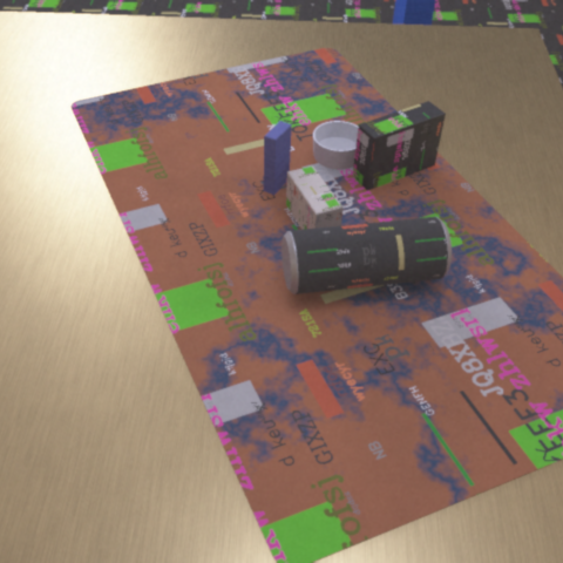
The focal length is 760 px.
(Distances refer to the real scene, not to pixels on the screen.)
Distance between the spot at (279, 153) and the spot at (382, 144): 9.6 cm
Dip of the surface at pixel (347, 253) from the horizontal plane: 40 deg
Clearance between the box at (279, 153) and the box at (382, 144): 6.3 cm
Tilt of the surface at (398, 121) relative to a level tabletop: 1 deg
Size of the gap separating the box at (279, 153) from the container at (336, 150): 3.9 cm
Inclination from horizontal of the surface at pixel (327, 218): 90 deg
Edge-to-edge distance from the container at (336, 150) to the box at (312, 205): 5.2 cm
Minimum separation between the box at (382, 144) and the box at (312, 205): 5.4 cm
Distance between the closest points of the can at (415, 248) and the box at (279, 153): 9.5 cm
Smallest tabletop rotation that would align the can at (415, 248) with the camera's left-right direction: 10 deg
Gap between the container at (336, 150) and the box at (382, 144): 1.2 cm
